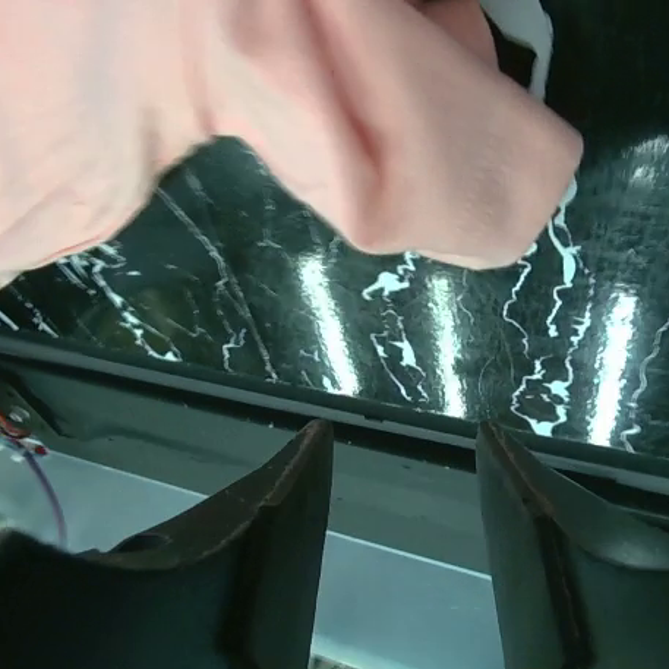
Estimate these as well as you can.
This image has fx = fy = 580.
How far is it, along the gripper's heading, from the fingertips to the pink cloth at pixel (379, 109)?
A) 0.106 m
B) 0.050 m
B
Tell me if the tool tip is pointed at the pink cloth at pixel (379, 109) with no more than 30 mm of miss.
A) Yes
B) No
B
